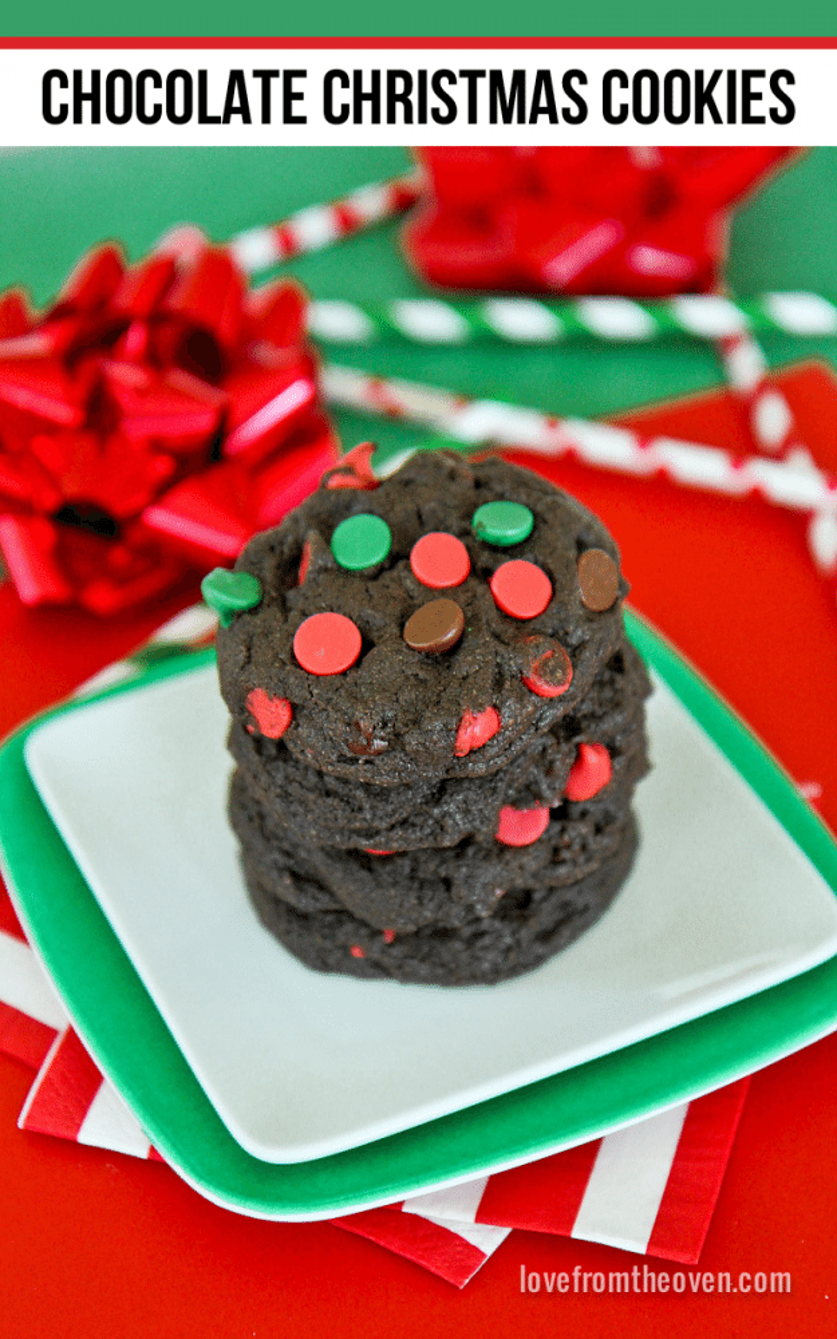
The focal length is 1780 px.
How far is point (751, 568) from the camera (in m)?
0.43
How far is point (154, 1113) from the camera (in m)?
0.30
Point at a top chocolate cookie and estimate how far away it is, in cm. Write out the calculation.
Position in the image: (419, 620)
Opposite edges: (222, 672), (616, 568)
Apparent size = √((616 − 222)² + (672 − 568)²) = 407 px
Actual size ≈ 6.8 cm
Distance = focal length × actual size / apparent size = 1780 × 6.8 / 407 = 29.7 cm
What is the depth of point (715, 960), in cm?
31.9
